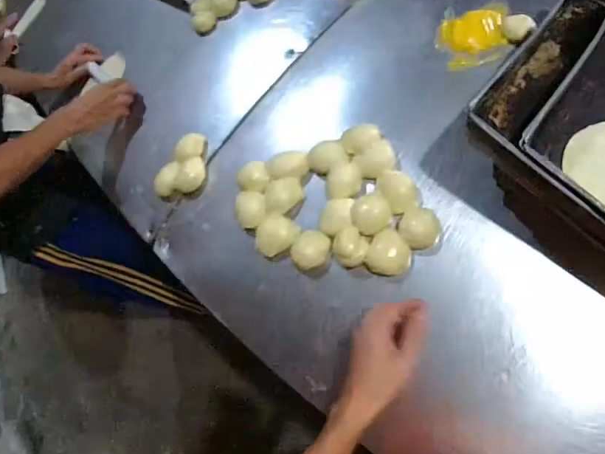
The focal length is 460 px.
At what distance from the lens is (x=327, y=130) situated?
2.248 feet

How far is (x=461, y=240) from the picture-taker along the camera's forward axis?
56.5 centimetres

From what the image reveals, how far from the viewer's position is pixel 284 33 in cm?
79.4

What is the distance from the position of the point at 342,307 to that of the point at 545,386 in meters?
0.285

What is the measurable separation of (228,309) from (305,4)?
560mm

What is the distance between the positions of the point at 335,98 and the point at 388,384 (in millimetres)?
450

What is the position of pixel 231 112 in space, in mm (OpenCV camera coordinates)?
(-129, -194, 768)

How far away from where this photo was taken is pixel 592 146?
464 millimetres

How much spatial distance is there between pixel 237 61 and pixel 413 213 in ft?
1.534

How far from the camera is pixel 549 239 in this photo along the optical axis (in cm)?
50.5

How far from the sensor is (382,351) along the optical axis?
46.1 centimetres

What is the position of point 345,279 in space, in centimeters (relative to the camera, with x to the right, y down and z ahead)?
(5.7, 7.0, 60.3)

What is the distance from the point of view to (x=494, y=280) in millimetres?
533

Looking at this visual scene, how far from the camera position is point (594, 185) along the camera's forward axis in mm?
452

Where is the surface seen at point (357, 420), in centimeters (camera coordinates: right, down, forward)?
(4.9, 19.8, 43.7)

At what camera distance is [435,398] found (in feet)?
1.713
